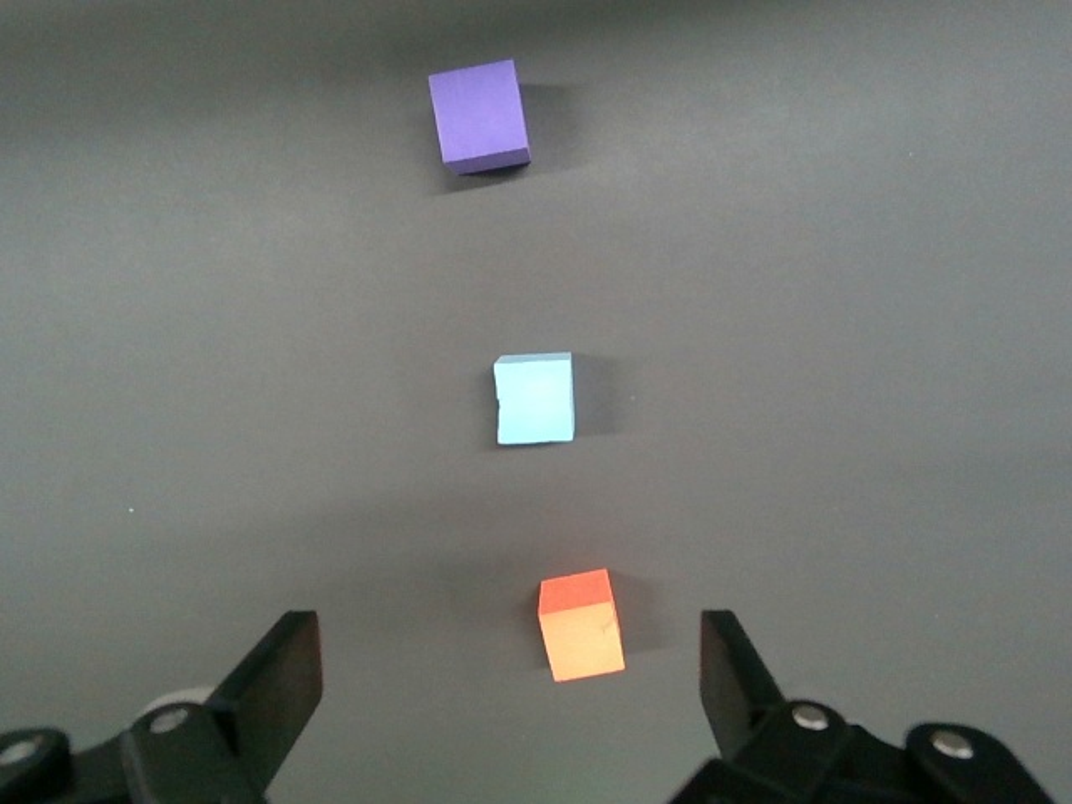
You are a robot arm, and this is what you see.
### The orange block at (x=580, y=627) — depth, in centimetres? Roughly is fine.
The depth of the orange block at (x=580, y=627) is 53 centimetres.

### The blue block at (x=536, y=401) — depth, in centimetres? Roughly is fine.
The depth of the blue block at (x=536, y=401) is 50 centimetres.

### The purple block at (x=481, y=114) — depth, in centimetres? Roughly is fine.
The depth of the purple block at (x=481, y=114) is 46 centimetres.

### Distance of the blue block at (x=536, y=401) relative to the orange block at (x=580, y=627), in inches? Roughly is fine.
From the orange block at (x=580, y=627) to the blue block at (x=536, y=401) it is 8 inches.

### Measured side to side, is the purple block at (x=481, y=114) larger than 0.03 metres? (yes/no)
Yes

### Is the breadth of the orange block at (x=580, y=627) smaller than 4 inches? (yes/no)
Yes

